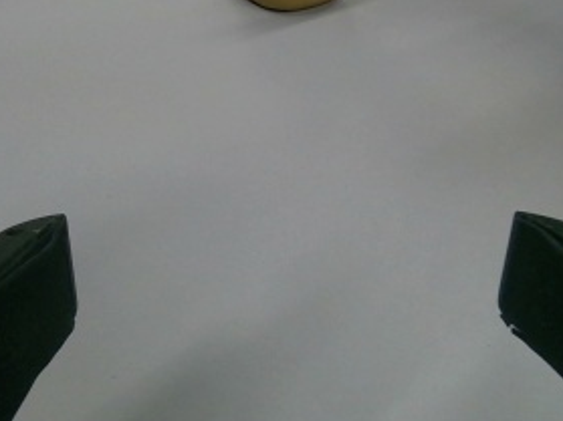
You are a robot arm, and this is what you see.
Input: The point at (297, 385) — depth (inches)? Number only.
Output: 5.4
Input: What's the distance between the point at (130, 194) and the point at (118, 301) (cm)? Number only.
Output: 5.0
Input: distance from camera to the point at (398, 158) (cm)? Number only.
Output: 21.9
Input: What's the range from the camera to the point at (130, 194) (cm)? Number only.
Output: 17.5
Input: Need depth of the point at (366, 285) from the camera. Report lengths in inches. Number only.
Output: 6.5
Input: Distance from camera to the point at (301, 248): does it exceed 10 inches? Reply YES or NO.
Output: NO
